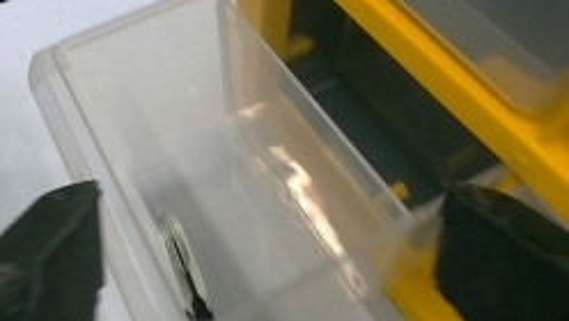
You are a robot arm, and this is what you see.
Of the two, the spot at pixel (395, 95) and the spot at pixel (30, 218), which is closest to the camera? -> the spot at pixel (30, 218)
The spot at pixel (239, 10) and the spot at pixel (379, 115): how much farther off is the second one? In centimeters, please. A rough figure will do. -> 5 cm
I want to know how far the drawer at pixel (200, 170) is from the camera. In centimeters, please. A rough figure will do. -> 26 cm
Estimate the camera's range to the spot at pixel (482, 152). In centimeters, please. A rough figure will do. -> 16 cm
